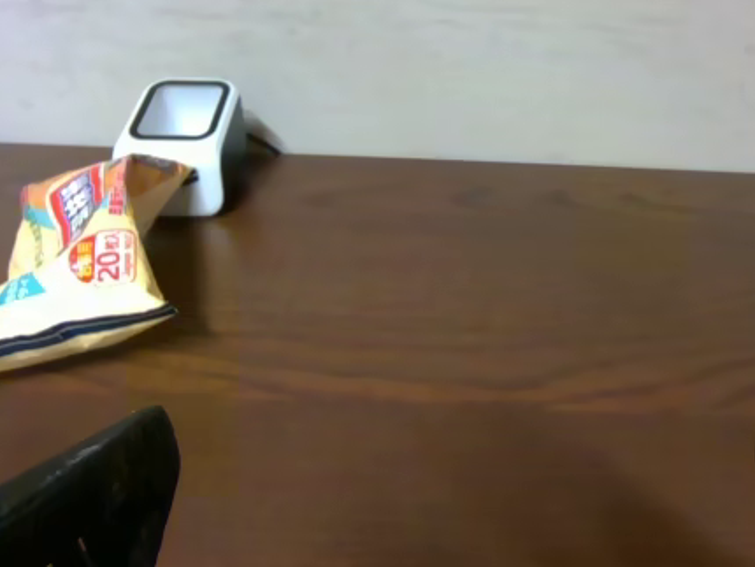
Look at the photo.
**Question:** What's the remaining forward stroke to the yellow snack bag at column 79, row 297? Tell me briefly.
**Answer:** About 19 cm along the axis.

**Question:** Is the yellow snack bag at column 79, row 297 on the gripper's right or left side? Tell me briefly.
**Answer:** Hmm, left.

